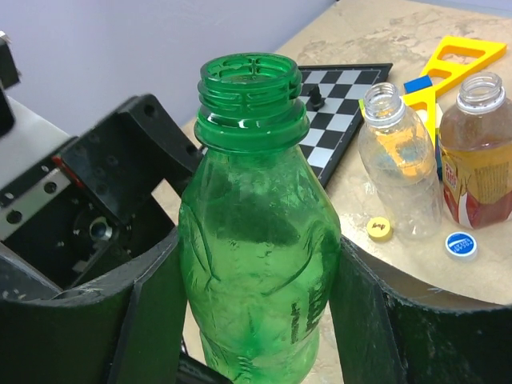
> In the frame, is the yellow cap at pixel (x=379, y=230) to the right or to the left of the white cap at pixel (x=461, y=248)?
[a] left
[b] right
[a]
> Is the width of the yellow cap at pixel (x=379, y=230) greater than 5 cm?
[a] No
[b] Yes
[a]
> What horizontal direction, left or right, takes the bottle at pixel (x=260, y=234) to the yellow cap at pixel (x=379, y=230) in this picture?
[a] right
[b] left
[a]
